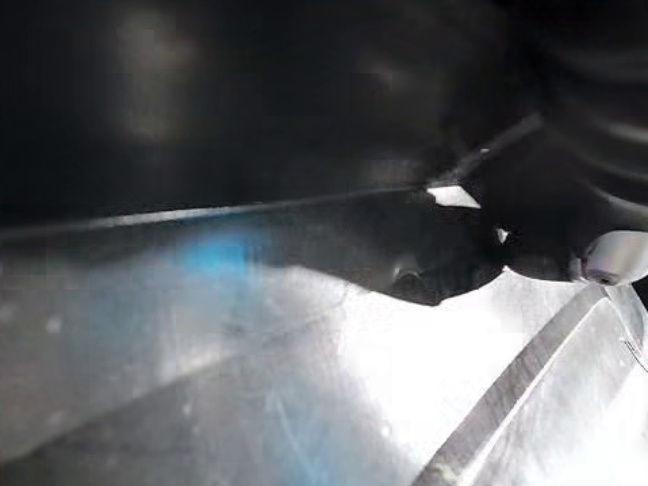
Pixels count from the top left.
**What is the distance between the camera and point (536, 88)?**
2.6 inches.

**What is the distance between the camera and point (313, 196)?**
2.8 inches.

**What is the distance between the camera and point (578, 65)?**
2.1 inches.

**What is the distance between the camera and point (479, 210)?**
4.1 inches.

**What is the distance between the camera and point (146, 454)?**
1.6 inches.

**What is the distance between the camera and point (548, 256)?**
3.6 inches.

